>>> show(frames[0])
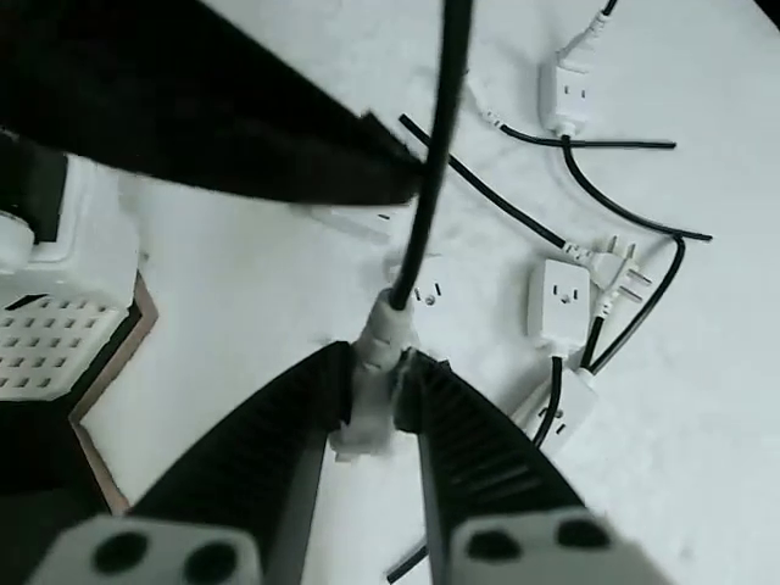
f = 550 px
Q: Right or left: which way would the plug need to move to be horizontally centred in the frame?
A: left
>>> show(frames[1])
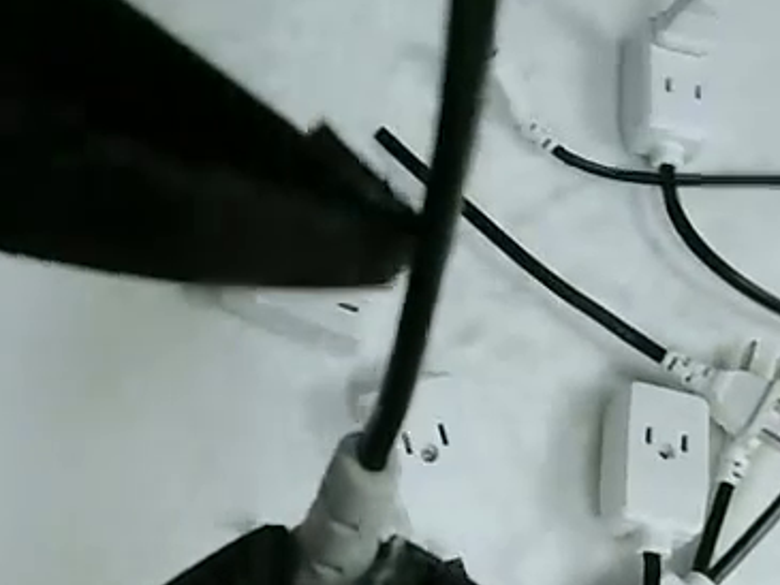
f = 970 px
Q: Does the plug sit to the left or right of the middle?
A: right
